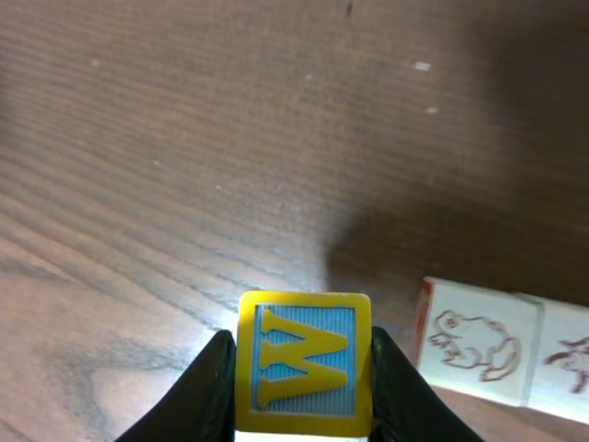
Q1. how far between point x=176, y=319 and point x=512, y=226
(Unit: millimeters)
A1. About 137 mm, straight-line.

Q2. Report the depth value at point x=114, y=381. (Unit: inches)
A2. It's about 6.8 in away.

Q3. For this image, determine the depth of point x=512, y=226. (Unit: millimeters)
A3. Close to 143 mm.

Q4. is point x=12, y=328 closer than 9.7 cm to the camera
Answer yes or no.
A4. no

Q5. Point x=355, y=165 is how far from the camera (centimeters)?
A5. Approximately 15.6 cm.

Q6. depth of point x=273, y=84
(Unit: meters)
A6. Around 0.165 m.

